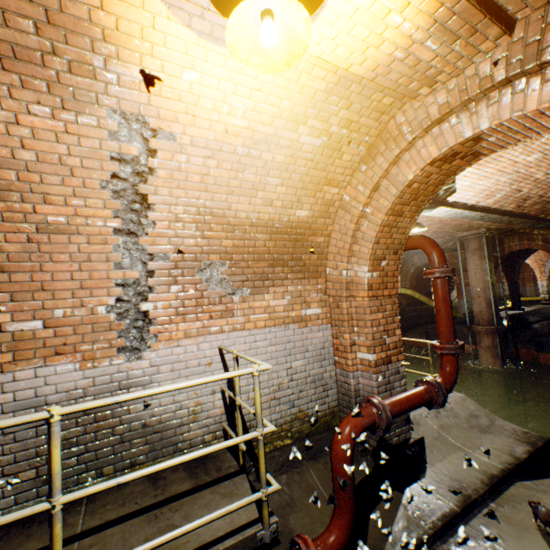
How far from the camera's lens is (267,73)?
1795 millimetres

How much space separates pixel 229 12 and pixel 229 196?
165 cm

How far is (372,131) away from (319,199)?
1026 millimetres

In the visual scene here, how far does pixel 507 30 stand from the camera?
7.23 feet

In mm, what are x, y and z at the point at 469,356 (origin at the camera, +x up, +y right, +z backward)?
(-4257, 10202, -14414)

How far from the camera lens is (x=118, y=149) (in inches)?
101

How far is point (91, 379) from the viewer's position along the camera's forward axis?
286 centimetres

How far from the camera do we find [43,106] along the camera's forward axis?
2.16 m

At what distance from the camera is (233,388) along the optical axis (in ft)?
11.7

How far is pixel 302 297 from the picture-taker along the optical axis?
4176 mm

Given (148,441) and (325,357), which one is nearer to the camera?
(148,441)

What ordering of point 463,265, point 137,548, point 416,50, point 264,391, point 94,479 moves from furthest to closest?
point 463,265 → point 264,391 → point 94,479 → point 416,50 → point 137,548

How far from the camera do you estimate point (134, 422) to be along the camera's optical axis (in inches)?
119

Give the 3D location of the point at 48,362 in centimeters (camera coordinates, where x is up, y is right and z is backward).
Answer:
(-86, -223, -270)

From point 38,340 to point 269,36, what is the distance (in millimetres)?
3212

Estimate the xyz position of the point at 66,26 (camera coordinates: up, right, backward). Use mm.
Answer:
(1679, -1406, -1855)

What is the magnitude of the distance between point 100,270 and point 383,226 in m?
3.47

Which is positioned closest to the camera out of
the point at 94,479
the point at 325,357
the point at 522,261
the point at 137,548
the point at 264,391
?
the point at 137,548

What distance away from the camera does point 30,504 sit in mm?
2559

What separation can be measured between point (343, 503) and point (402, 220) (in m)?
3.35

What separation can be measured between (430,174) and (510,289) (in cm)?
2120

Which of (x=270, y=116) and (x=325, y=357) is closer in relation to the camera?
(x=270, y=116)

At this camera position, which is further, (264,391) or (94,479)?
(264,391)
